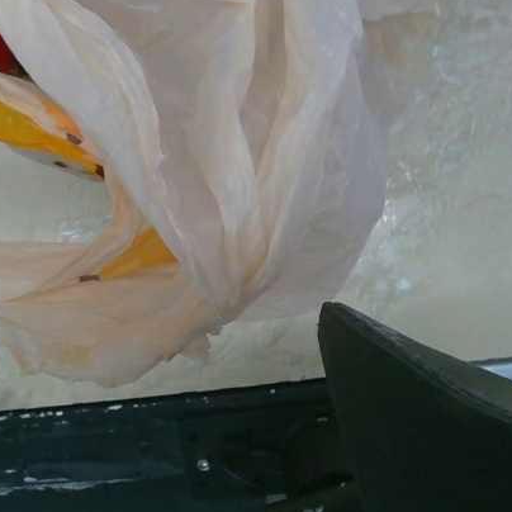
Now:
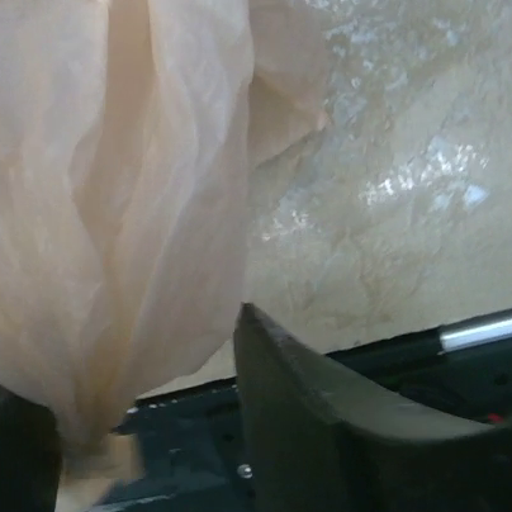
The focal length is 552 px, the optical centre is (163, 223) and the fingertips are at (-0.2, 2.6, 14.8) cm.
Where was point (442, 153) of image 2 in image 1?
[388, 252]
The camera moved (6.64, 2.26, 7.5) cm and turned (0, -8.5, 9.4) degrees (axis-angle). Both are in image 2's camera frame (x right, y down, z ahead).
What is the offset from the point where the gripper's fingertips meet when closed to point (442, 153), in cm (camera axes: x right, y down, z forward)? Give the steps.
In image 1: (388, 252)
Lens distortion: small
Corrected for the turn = (388, 252) rotated by (0, 8.5, -9.4) degrees = (492, 207)
Shift in y = 207 - 153 = 54 px
Pixels from centre = 207 - 223 = -16 px
Depth = (focal length · move down - pixels from centre · move ahead) / shift = (552 · 2.26 - (-16) · 7.5) / 54 = (1247.52 - (-120)) / 54 = 1367.52 / 54 = 25.3 cm
Right of the camera ≈ 12.9 cm
Down from the camera ≈ -3.2 cm
From the fingertips = (right, down, depth) - fingertips = (12.9, -3.2, 25.3) - (-0.2, 2.6, 14.8) = (13.1, -5.8, 10.5) cm
Between the fingers? no
